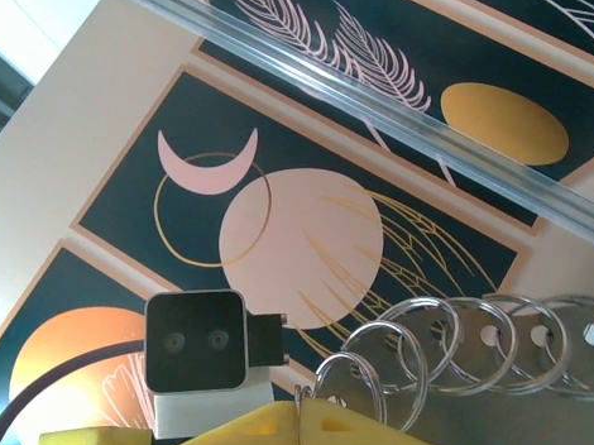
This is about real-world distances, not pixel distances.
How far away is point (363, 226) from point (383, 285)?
0.094 meters

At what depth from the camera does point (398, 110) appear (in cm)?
78.0

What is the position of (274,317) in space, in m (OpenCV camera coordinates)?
(-0.010, 0.042, 0.220)

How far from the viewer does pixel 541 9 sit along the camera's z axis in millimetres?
480

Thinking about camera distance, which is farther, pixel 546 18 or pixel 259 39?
pixel 259 39

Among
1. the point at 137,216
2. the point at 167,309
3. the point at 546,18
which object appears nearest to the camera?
the point at 167,309

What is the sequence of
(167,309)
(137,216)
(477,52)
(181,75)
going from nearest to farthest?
(167,309)
(477,52)
(137,216)
(181,75)

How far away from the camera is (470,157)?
76.0 centimetres

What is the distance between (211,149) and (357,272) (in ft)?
0.996

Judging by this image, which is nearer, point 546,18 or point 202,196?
point 546,18

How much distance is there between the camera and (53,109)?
83.6cm

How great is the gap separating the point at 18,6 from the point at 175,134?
1.748 m

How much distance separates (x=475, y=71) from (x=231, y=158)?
382 millimetres

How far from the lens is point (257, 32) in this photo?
0.817 m

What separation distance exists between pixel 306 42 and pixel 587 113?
40.2 centimetres

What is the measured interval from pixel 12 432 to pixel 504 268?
30.44 inches

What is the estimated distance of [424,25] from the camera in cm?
59.1

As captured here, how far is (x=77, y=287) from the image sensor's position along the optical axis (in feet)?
2.512

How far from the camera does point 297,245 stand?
76.7 centimetres

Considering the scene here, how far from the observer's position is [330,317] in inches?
29.10

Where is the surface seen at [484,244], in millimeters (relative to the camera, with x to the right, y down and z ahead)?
(281, 33, 750)

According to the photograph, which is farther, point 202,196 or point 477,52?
point 202,196

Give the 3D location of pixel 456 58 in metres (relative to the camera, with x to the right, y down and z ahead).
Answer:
(0.193, -0.197, 0.612)
